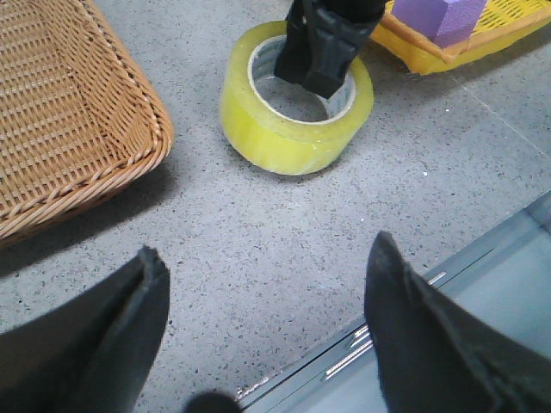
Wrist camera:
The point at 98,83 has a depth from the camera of 346 mm.
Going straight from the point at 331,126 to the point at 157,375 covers 203 mm.
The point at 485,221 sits 335 mm from the camera.
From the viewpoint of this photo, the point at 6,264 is 295 mm away.
